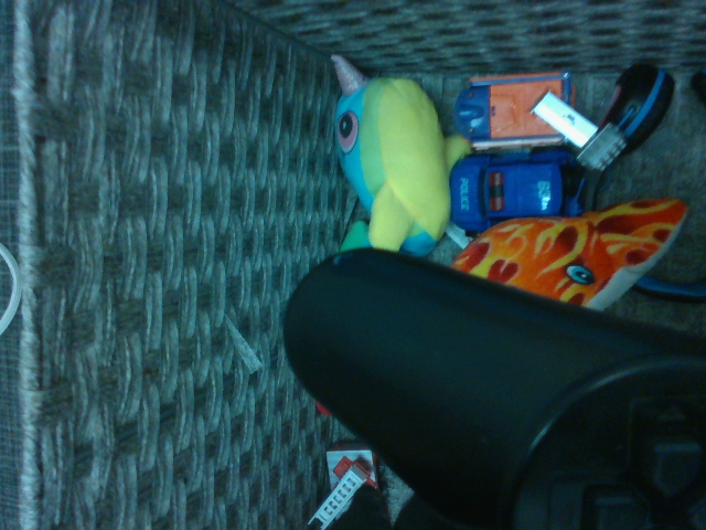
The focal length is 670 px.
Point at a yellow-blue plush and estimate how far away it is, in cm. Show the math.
Position in the image: (398, 166)
Endpoints: (338, 158), (470, 152)
Apparent size = sqrt((470 - 338)**2 + (158 - 152)**2) = 132 px
Actual size ~ 10.8 cm
Distance from the camera = focal length * actual size / apparent size = 670 * 10.8 / 132 = 54.8 cm
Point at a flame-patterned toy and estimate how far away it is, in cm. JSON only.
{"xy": [563, 258], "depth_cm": 46.3}
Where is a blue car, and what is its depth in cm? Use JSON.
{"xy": [512, 192], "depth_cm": 50.8}
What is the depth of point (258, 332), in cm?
46.3
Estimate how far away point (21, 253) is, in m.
0.28
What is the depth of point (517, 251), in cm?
46.9
